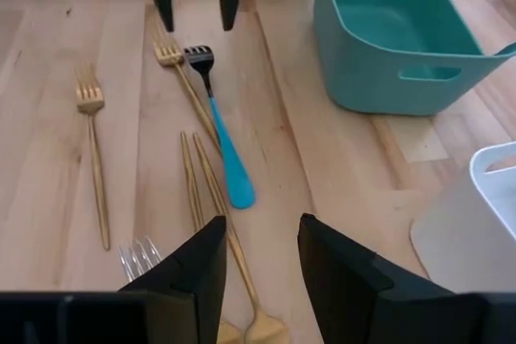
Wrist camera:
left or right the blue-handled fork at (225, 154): left
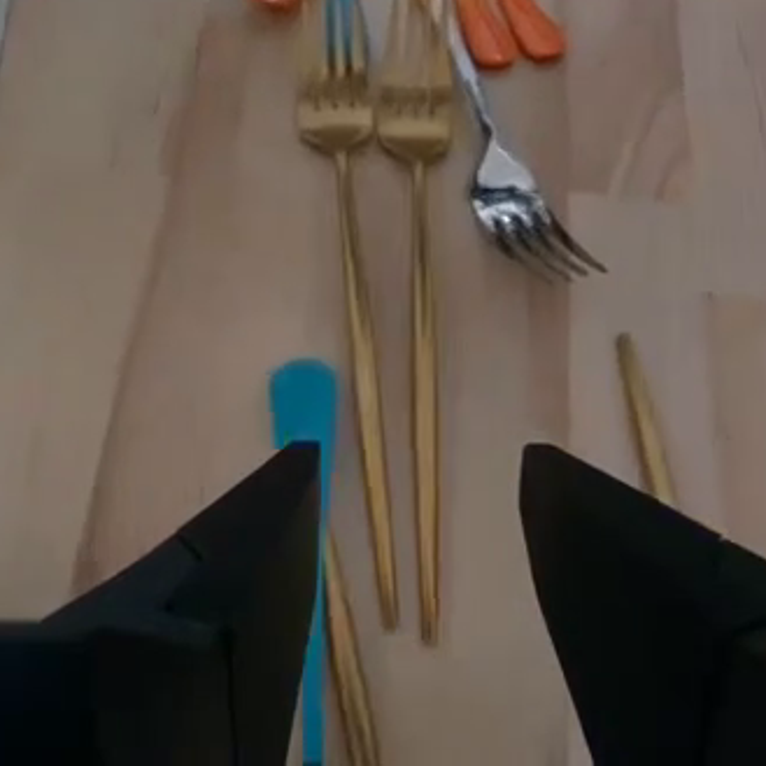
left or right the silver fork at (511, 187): right
